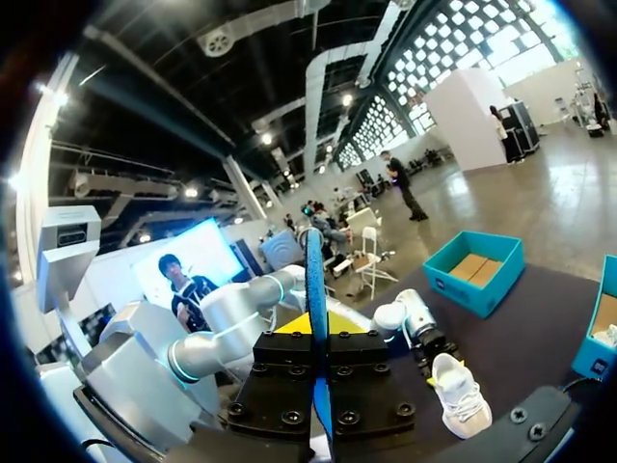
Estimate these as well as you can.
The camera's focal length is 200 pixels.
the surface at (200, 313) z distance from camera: 4 feet
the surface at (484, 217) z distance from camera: 8 feet
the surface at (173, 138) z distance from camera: 12 feet
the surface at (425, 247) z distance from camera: 9 feet
